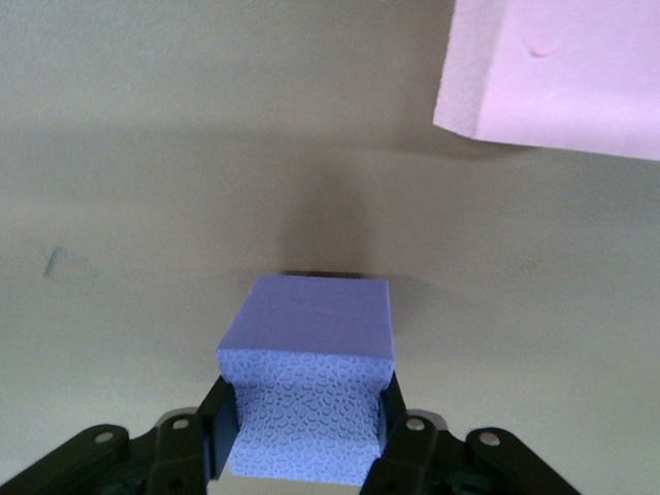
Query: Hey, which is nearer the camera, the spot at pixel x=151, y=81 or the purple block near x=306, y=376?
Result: purple block near x=306, y=376
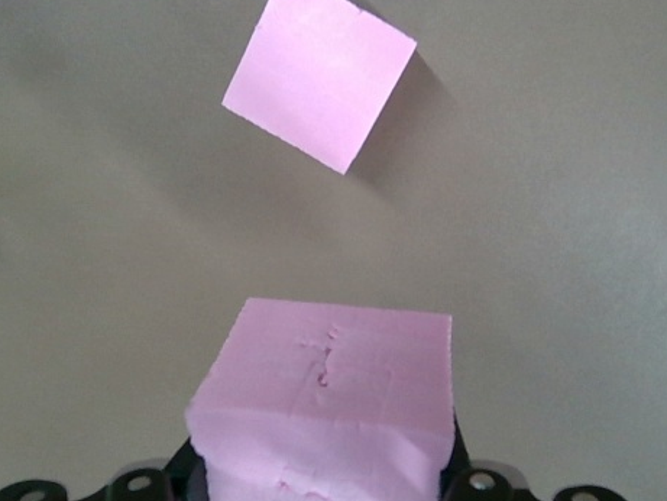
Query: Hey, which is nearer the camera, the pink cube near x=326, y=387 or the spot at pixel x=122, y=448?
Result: pink cube near x=326, y=387
